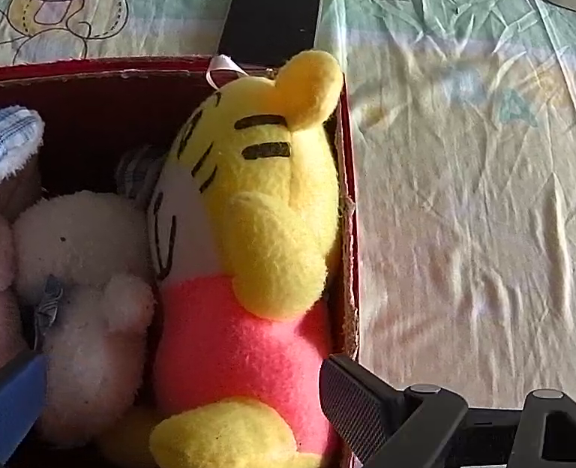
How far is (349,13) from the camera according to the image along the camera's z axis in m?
0.450

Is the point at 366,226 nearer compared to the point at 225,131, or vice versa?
the point at 225,131

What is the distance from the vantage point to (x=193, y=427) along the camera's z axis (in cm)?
16.6

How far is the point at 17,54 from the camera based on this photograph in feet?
1.358

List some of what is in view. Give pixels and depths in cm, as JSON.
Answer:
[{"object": "smaller white plush", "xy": [86, 276], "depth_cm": 22.5}, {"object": "pale green sheet", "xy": [521, 186], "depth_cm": 38.7}, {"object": "pink shirt", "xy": [235, 361], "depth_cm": 19.2}, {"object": "red cardboard box", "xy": [350, 216], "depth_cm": 22.2}]

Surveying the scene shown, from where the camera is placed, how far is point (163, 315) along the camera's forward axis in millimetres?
226

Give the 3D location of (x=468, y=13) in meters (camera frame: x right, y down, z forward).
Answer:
(0.168, -0.192, 0.458)

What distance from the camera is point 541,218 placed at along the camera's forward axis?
37.8 cm

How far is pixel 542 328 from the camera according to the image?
13.55 inches

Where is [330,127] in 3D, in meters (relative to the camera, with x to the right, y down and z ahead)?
(0.019, -0.046, 0.243)

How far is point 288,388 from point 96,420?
82 mm

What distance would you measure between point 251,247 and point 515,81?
34.5 cm

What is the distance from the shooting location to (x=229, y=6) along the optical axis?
17.45 inches

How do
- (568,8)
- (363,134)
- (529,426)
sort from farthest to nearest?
1. (568,8)
2. (363,134)
3. (529,426)

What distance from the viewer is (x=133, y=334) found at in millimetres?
216

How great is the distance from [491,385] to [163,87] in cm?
25.9

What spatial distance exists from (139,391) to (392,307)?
179 millimetres

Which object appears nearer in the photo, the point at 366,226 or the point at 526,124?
the point at 366,226
